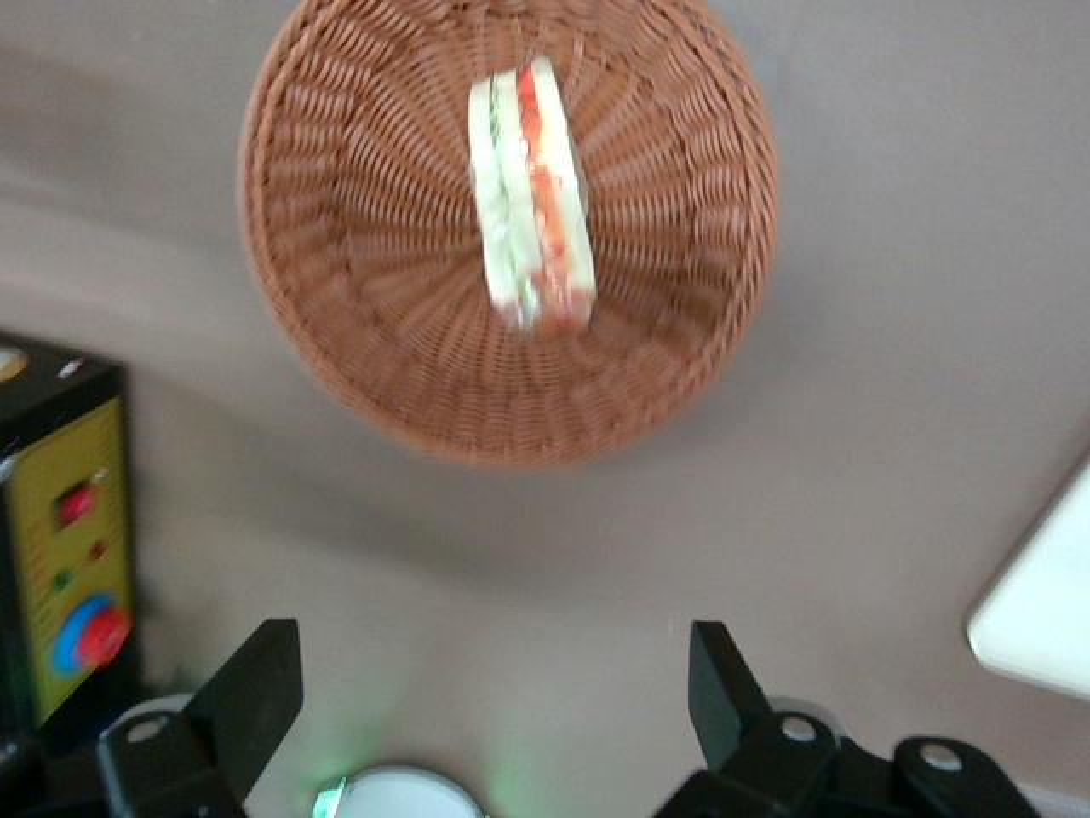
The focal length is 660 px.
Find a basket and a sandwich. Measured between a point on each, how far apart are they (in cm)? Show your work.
Basket: pixel (339, 254), depth ≈ 41.6 cm
Sandwich: pixel (530, 196), depth ≈ 31.3 cm
Gap in the image plane ≈ 12.3 cm
Depth gap = 41.6 - 31.3 = 10.3 cm
Distance = √(gap in the image plane² + depth gap²) = √(12.3² + 10.3²) = 16.0 cm
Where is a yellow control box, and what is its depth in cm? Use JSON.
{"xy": [70, 546], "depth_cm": 46.0}
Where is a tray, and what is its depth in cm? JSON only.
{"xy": [1046, 597], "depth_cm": 47.9}
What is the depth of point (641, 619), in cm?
52.8
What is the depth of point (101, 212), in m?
0.433
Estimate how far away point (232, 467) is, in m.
0.508
